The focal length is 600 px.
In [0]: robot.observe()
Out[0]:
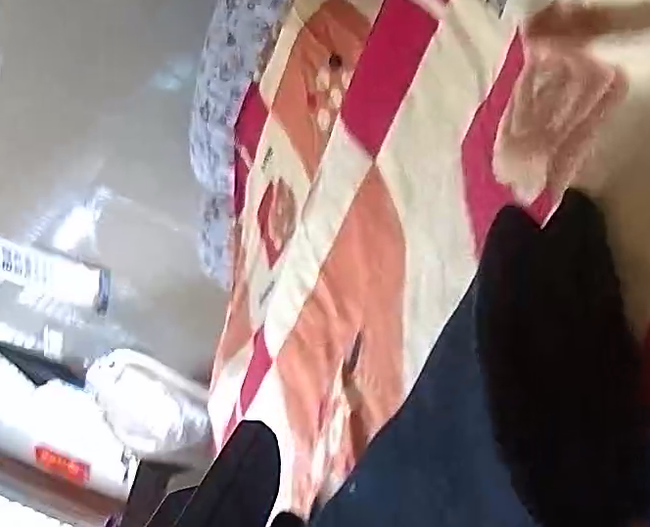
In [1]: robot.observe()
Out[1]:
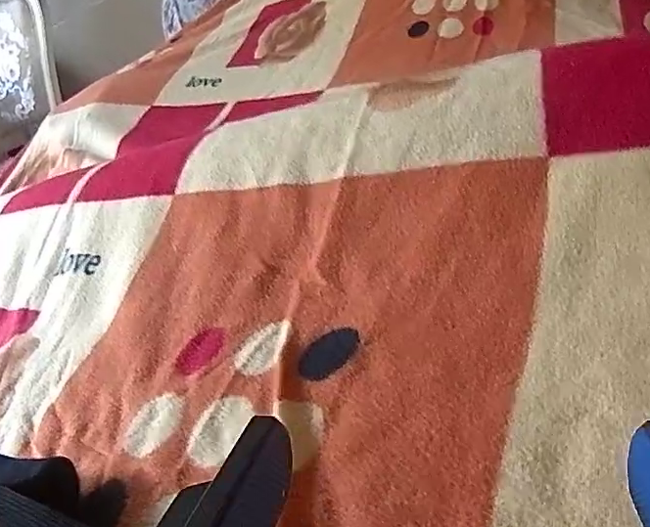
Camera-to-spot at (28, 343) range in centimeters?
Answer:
37.7 cm
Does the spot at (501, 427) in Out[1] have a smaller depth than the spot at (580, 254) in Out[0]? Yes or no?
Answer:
no
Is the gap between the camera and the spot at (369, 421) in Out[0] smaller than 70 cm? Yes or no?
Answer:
yes
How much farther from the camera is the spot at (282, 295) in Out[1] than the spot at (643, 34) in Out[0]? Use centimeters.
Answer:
14.8 cm
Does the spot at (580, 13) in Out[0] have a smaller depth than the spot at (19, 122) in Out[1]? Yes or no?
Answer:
yes
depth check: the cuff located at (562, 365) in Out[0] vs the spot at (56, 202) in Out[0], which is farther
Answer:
the spot at (56, 202) in Out[0]
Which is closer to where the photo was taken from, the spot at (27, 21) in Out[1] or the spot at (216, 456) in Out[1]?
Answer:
the spot at (216, 456) in Out[1]
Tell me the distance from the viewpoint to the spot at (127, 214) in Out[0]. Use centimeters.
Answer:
183.2 cm
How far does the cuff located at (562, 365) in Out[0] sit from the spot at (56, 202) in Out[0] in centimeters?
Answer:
195.8 cm
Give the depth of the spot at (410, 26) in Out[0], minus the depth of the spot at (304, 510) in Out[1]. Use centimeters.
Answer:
23.8 cm
